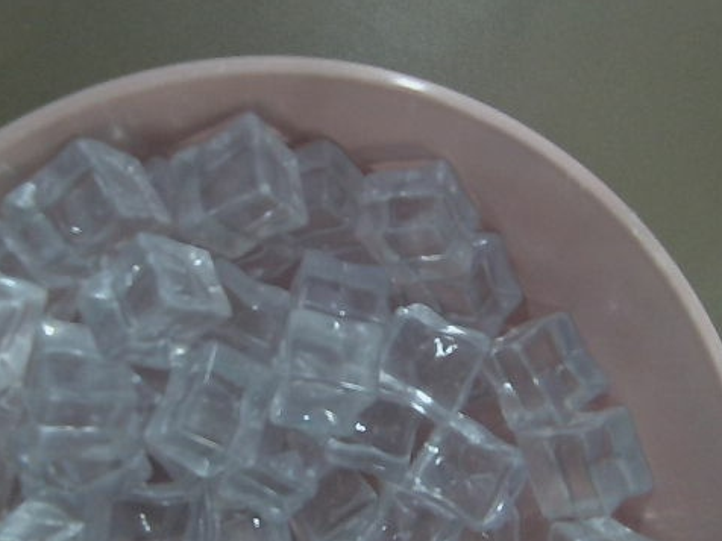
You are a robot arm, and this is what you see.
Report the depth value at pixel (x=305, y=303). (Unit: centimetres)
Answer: It's 18.0 cm away.
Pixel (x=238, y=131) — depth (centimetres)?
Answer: Maybe 16.0 cm.
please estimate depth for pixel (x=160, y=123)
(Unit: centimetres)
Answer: Approximately 15.4 cm.
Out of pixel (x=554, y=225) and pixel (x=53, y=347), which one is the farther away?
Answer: Pixel (x=554, y=225), I'd say.
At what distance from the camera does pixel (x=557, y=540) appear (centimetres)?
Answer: I'd estimate 18.9 cm.
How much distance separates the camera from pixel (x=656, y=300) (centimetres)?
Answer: Depth: 17.3 cm.
